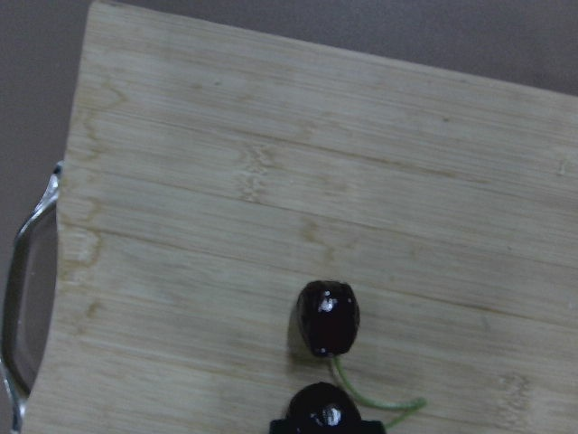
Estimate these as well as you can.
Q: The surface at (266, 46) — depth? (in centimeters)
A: 15.8
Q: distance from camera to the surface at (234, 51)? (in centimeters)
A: 15.8
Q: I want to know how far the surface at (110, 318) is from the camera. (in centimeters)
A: 16.3
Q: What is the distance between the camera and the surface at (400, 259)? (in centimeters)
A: 16.2
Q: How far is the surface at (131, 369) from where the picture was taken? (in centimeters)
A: 16.4
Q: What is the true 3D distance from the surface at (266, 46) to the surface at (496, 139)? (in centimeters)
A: 9.4
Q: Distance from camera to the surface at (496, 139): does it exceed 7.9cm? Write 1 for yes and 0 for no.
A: 1
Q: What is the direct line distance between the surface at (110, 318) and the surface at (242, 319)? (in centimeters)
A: 5.2
